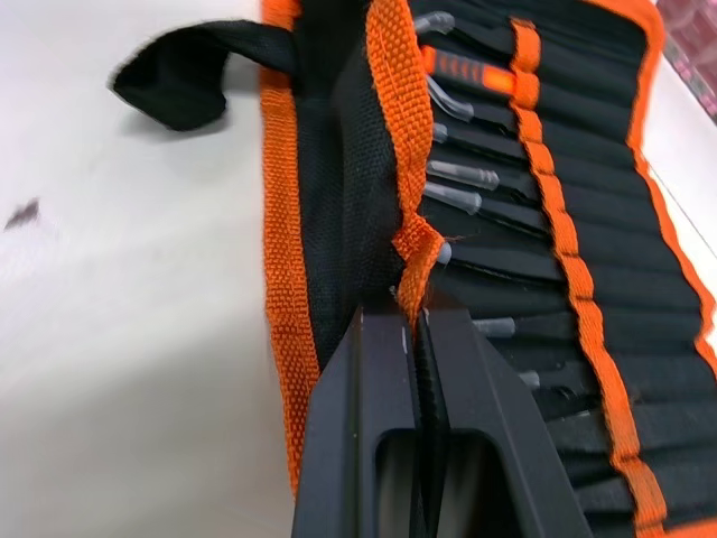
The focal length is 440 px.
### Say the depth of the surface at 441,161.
13.3 centimeters

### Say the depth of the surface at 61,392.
8.3 centimeters

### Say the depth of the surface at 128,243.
9.7 centimeters

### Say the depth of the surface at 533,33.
16.3 centimeters

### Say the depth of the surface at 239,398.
9.2 centimeters

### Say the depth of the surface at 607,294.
13.5 centimeters

